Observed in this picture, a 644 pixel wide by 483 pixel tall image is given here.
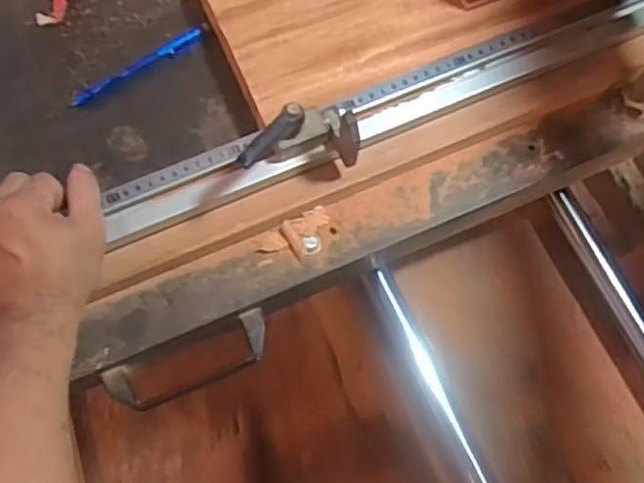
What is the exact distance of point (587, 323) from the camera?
2.212 feet

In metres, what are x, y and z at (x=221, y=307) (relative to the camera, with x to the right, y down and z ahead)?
(-0.081, 0.053, 0.527)

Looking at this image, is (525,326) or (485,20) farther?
(525,326)

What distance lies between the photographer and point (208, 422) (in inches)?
51.96

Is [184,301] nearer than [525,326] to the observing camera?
Yes

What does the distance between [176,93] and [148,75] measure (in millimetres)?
30

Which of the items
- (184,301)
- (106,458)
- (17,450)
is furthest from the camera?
(106,458)

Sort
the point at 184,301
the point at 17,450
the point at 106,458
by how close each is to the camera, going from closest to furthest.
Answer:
the point at 17,450 < the point at 184,301 < the point at 106,458

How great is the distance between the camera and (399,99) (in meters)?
0.55

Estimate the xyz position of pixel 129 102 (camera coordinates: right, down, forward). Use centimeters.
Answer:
(-17.0, -12.2, 58.2)

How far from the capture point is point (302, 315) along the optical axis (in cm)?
138.1

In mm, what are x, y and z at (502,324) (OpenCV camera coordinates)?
(177, 82, 660)

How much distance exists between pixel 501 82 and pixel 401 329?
0.23 m

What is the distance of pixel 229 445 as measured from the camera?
1.30m

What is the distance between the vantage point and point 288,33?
563 mm

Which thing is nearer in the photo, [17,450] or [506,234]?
[17,450]

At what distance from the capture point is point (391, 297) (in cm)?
62.8

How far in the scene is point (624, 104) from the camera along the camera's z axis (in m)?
0.59

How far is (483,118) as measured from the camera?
568 millimetres

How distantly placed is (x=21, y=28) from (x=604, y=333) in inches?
24.68

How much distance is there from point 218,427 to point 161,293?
0.86 m

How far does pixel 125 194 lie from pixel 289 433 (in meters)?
0.91

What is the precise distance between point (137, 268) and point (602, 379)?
0.46 meters
